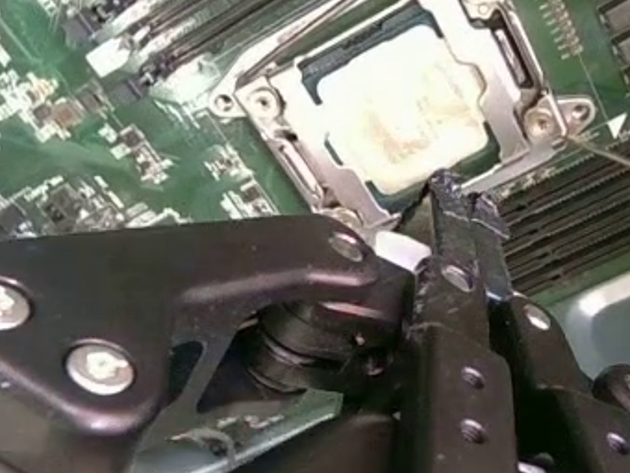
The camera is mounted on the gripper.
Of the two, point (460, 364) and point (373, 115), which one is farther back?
point (373, 115)
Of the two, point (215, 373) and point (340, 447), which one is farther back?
point (215, 373)
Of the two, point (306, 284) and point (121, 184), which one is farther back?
point (121, 184)
